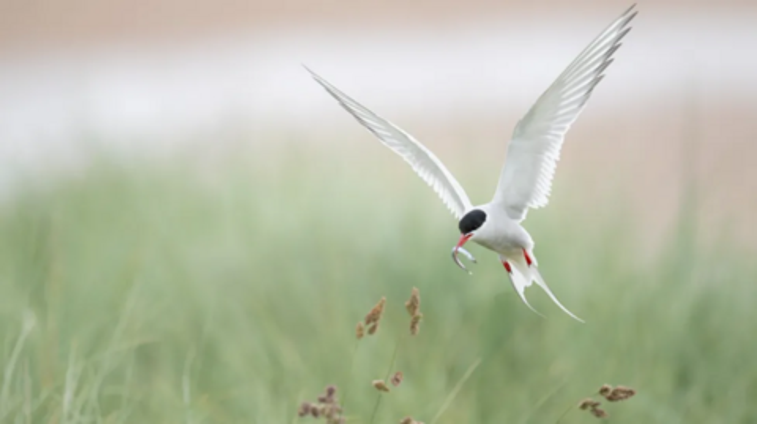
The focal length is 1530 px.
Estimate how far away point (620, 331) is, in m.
2.907
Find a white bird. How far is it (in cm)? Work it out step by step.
Position in the image: (518, 163)
Edge pixels: (454, 260), (634, 5)
Size in pixels = √((634 - 454)² + (260 - 5)²) = 312 px
Real size ≈ 44.0 cm
Distance from the camera = focal length × real size / size in pixels = 1530 × 44.0 / 312 = 215.8 cm
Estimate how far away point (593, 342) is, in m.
2.921
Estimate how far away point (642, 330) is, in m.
2.920
